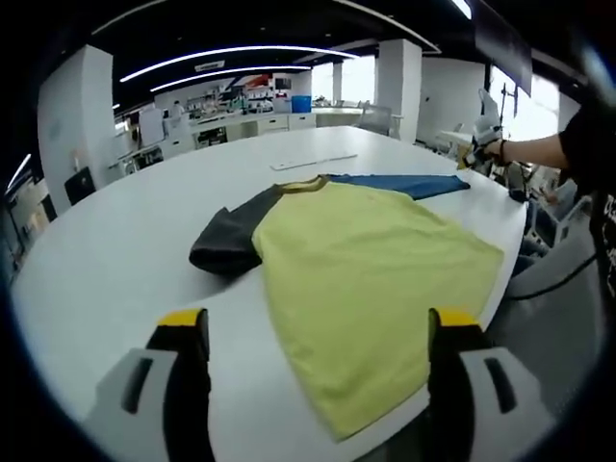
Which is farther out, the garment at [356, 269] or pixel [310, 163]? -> pixel [310, 163]
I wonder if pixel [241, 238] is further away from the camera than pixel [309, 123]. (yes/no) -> no
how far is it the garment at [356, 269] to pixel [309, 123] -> approx. 2592mm
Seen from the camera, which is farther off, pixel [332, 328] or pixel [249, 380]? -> pixel [332, 328]
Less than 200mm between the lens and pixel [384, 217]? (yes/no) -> no
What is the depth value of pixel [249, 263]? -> approx. 258mm
